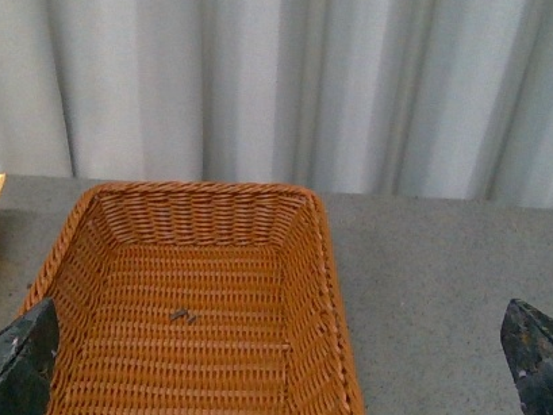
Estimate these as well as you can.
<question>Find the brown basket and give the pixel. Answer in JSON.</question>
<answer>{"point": [185, 389]}</answer>
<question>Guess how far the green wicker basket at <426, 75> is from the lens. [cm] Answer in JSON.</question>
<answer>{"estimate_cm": null}</answer>
